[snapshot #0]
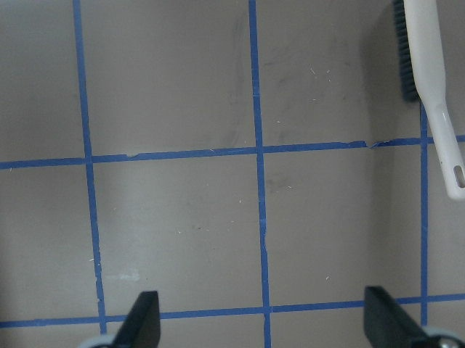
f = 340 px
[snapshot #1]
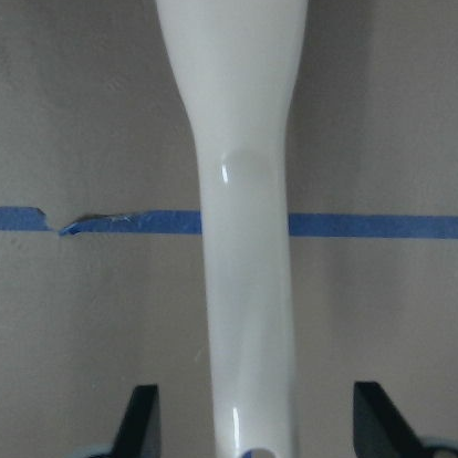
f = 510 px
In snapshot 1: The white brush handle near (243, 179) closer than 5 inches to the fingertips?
Yes.
